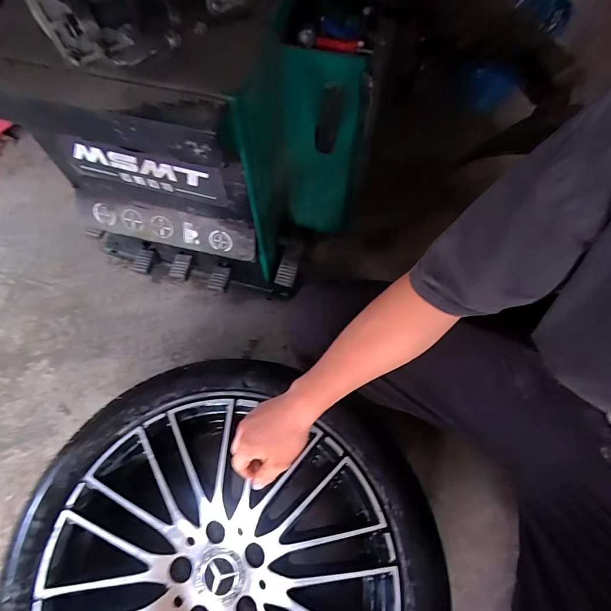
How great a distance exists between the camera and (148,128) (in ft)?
1.456

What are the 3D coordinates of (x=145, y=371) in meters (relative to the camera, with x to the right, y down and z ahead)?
(-0.355, 0.146, 0.780)

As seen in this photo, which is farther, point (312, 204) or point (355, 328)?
point (312, 204)

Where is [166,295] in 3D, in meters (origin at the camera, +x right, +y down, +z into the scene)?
(-0.335, -0.022, 0.863)

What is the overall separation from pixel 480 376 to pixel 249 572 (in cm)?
40.9

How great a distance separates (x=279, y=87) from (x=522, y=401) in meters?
0.520

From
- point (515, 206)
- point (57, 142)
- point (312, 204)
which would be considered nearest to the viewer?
point (515, 206)

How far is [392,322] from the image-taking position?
42.2 cm

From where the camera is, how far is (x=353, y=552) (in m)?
0.516

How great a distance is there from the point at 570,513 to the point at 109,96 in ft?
2.343

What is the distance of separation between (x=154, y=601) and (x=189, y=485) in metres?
0.144

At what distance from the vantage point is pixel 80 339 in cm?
80.5

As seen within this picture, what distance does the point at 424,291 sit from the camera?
397 millimetres

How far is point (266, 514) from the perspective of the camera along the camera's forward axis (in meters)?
0.521

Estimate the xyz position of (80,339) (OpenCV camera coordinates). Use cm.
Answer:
(-51.4, 7.9, 80.5)

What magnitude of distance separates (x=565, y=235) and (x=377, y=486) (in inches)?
15.64

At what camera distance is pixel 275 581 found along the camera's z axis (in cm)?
47.9

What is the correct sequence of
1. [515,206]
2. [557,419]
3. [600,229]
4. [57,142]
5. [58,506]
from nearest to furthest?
1. [600,229]
2. [515,206]
3. [557,419]
4. [58,506]
5. [57,142]

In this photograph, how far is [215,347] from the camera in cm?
82.0

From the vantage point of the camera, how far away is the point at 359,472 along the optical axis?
0.526 metres

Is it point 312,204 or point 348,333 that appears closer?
point 348,333

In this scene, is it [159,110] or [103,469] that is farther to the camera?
[103,469]

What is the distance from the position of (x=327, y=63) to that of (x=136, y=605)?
0.772 m
